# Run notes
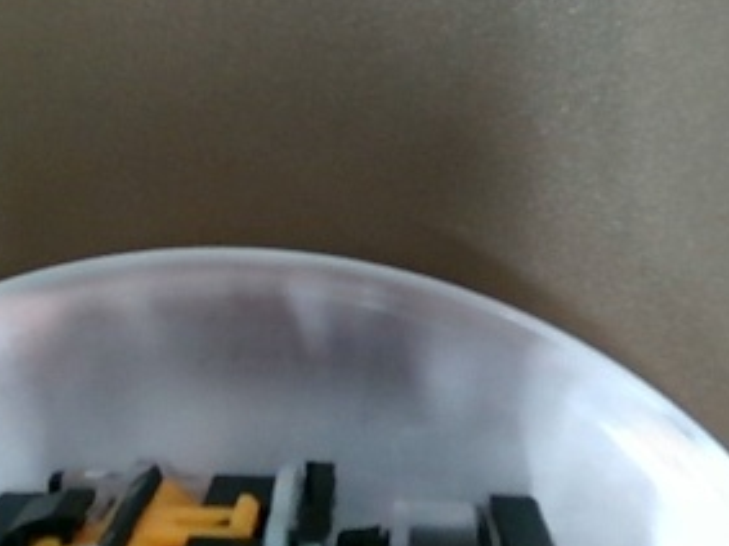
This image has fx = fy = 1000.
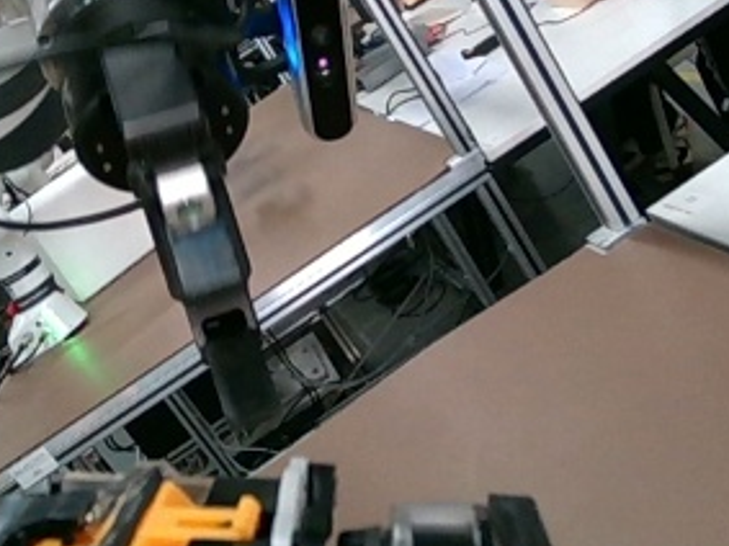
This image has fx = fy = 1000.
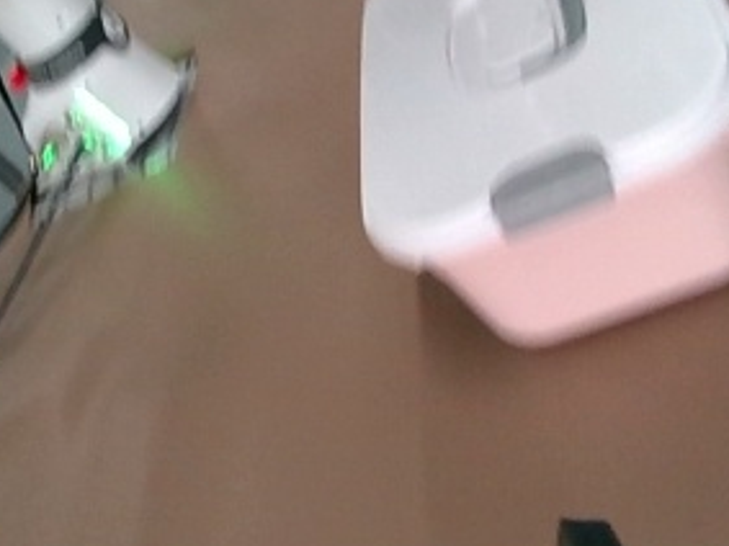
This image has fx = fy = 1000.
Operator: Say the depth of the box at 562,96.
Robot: The camera depth at the box at 562,96 is 57.9 centimeters.
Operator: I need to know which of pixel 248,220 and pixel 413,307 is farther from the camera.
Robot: Between pixel 248,220 and pixel 413,307, the object deeper in the scene is pixel 248,220.
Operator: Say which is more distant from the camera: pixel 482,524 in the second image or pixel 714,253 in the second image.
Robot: Between pixel 482,524 in the second image and pixel 714,253 in the second image, the greater distance from the camera belongs to pixel 714,253 in the second image.
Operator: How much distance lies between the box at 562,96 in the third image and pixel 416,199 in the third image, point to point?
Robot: Measured point to point, the box at 562,96 in the third image and pixel 416,199 in the third image are 10.5 centimeters apart.
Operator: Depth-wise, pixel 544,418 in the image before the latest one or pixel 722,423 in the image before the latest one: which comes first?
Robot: Of pixel 544,418 in the image before the latest one and pixel 722,423 in the image before the latest one, the camera is closer to pixel 722,423 in the image before the latest one.
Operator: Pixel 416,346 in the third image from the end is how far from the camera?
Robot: The picture puts pixel 416,346 in the third image from the end at a depth of 14.7 centimeters.
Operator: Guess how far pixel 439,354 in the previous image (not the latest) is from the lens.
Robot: The distance from the camera to pixel 439,354 in the previous image (not the latest) is 135.3 centimeters.
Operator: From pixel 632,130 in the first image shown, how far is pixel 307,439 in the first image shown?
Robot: The distance of pixel 632,130 in the first image shown from pixel 307,439 in the first image shown is about 6.7 centimeters.
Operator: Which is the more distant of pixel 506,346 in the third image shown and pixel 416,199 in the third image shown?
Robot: Of pixel 506,346 in the third image shown and pixel 416,199 in the third image shown, the one sitting further away is pixel 506,346 in the third image shown.
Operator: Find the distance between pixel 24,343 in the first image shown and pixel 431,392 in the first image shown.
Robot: Between pixel 24,343 in the first image shown and pixel 431,392 in the first image shown, the distance is 6.1 centimeters.
